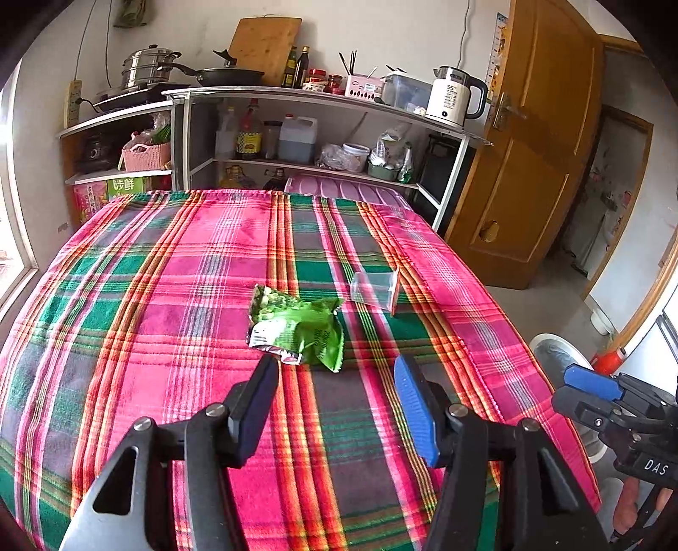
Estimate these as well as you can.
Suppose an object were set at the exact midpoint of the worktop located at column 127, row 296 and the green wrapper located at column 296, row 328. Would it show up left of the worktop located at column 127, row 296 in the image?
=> No.
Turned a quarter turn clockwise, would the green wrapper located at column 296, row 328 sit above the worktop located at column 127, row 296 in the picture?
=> No.
